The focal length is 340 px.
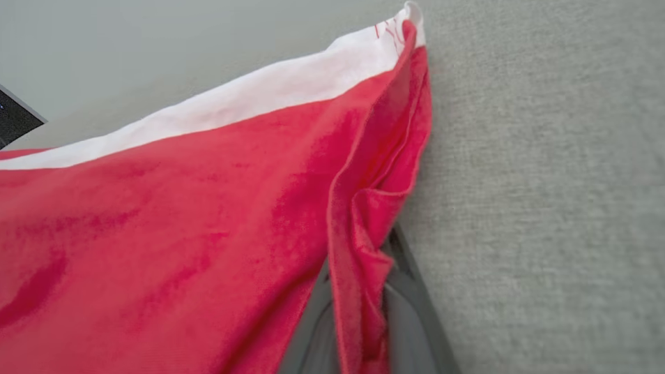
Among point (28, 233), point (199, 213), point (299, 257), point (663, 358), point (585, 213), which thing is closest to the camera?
point (663, 358)

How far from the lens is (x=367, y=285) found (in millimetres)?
80

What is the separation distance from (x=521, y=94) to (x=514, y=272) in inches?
2.66

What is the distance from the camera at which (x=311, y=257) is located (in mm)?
100

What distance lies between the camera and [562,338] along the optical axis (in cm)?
6.6

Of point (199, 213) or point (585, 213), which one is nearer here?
point (585, 213)

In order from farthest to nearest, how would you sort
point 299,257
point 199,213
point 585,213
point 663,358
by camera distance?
point 199,213, point 299,257, point 585,213, point 663,358

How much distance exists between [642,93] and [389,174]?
0.262ft

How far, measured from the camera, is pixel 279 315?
9.6 cm

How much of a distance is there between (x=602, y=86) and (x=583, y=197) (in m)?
0.045

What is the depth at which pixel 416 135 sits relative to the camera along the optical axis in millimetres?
116

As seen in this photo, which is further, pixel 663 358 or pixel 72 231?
pixel 72 231

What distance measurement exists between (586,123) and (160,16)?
0.723 meters

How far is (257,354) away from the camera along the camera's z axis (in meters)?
0.090

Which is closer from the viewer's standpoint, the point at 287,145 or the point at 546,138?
the point at 546,138

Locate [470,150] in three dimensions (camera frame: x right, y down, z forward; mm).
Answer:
(44, -12, 108)

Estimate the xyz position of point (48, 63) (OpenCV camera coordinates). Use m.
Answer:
(-0.615, -0.267, 0.789)

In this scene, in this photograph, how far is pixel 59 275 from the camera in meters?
0.146

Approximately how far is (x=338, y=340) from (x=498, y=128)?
0.084 meters

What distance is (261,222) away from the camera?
112 mm

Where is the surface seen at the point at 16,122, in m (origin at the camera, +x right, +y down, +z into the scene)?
(-1.252, -0.255, 1.441)

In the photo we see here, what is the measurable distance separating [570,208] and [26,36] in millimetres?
999

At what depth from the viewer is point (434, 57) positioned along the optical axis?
0.152m
